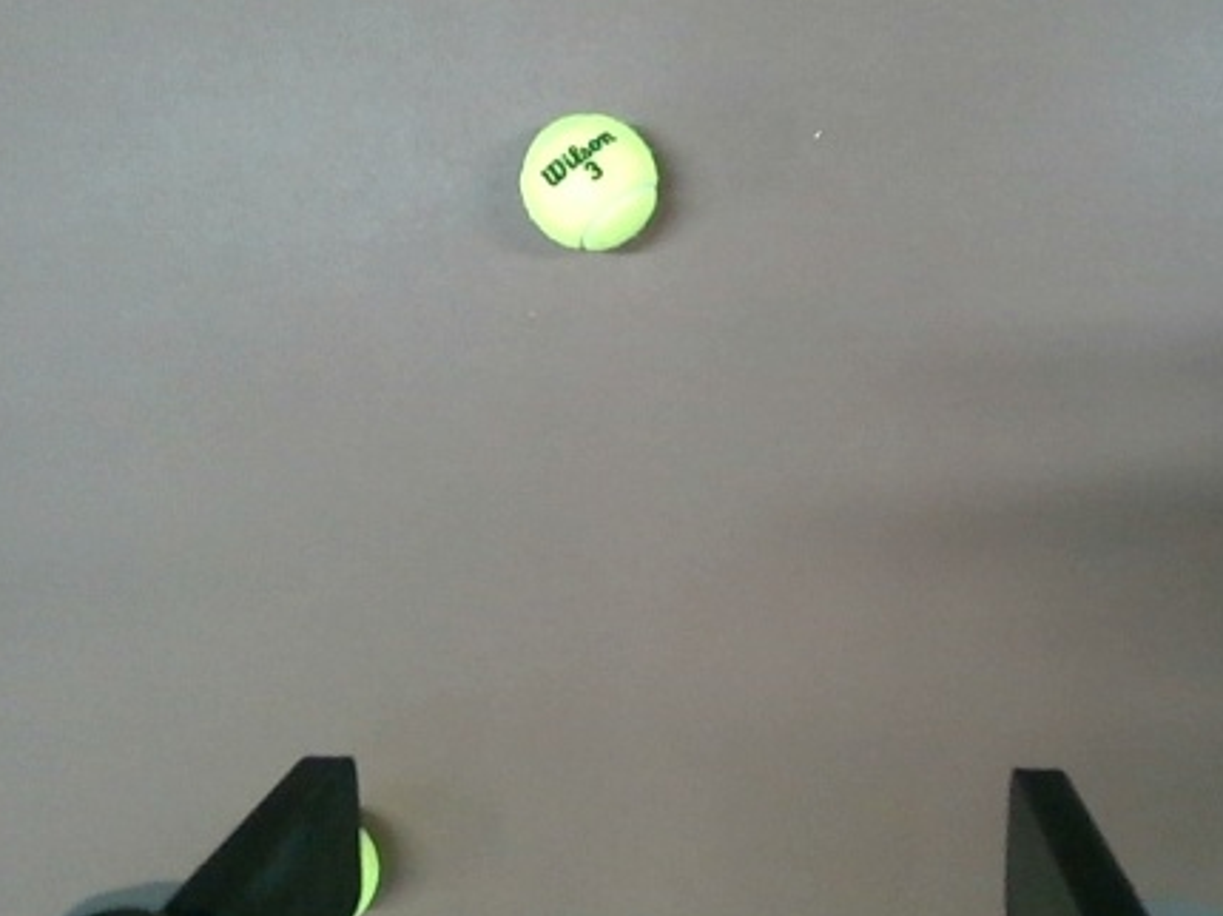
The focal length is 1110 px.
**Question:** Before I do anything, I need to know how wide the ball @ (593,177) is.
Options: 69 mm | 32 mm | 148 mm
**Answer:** 69 mm

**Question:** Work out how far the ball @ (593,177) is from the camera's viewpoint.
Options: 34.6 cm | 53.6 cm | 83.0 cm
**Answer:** 53.6 cm

